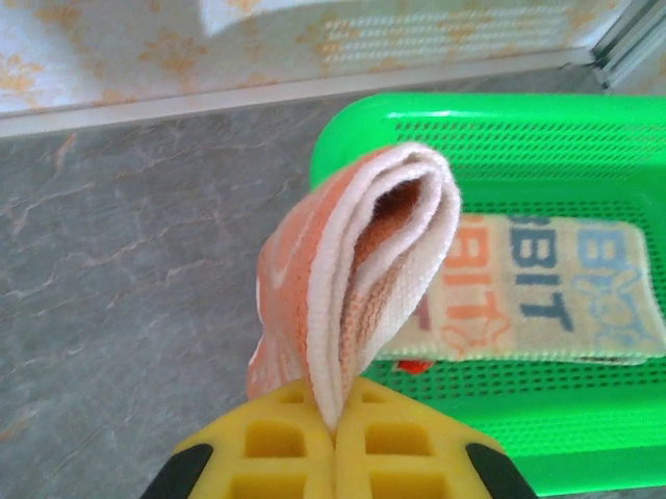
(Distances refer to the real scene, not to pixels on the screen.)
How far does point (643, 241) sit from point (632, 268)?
2.8 centimetres

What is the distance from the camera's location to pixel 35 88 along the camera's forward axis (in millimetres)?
369

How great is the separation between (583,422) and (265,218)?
299mm

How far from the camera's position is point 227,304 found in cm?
33.7

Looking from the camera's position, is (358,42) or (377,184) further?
(358,42)

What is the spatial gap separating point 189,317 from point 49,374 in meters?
0.11

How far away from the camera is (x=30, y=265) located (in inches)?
13.14

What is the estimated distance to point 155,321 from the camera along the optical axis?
0.33 m

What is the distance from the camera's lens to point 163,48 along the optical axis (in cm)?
36.0

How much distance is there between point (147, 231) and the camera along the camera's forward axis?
351mm

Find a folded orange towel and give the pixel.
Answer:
(355, 261)

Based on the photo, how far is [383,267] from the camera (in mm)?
88

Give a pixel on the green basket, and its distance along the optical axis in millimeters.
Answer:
[468, 125], 310 millimeters

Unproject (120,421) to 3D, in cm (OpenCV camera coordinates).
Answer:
(-16.4, 13.2, 30.4)

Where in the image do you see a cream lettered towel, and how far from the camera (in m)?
(552, 296), 0.333 m

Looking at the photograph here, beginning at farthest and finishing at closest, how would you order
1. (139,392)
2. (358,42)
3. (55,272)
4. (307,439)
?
(358,42) → (55,272) → (139,392) → (307,439)

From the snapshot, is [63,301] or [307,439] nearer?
[307,439]

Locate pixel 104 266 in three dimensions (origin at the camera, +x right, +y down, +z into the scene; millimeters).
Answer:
(-195, 17, 338)

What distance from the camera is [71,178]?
361 millimetres

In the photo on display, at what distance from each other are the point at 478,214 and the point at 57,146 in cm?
38.4
